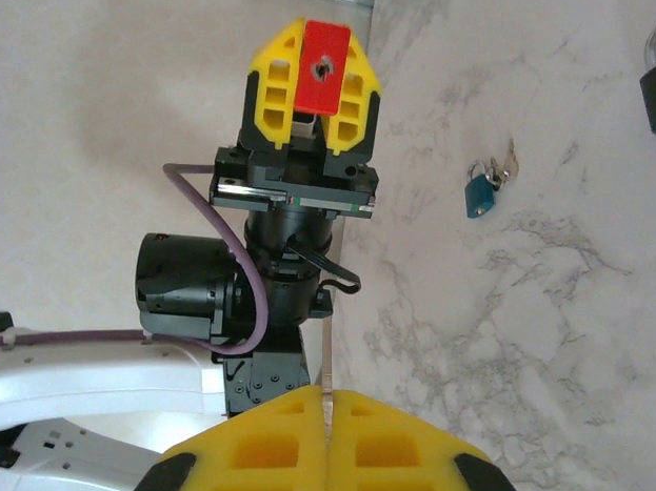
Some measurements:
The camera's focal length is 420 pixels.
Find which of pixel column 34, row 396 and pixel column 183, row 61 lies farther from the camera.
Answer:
pixel column 183, row 61
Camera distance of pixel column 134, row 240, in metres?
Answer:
0.670
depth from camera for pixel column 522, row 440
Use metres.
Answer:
0.234
